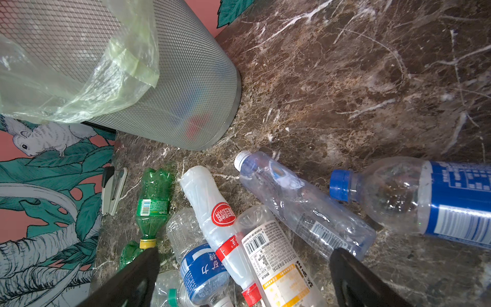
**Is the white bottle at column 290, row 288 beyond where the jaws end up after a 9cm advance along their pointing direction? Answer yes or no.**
no

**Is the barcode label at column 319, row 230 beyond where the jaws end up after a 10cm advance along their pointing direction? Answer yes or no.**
no

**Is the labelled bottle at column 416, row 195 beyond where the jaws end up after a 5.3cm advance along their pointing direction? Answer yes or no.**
no

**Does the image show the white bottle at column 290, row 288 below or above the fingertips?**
below

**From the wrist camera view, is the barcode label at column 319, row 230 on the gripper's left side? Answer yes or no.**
no

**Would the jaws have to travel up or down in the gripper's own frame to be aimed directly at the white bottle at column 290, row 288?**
down

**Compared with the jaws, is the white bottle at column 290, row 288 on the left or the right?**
right

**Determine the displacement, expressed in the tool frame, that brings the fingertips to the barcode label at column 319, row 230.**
right by 7.5cm, down by 4.4cm and forward by 5.6cm

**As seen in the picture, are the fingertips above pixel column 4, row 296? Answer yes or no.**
yes

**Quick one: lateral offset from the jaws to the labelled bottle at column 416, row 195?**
right by 13.3cm

